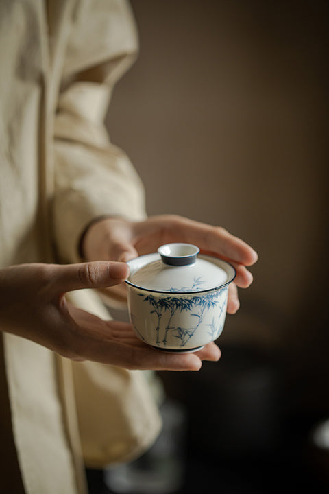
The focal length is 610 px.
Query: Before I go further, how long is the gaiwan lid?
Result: 3.5 inches
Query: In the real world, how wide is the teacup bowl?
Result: 3.8 inches
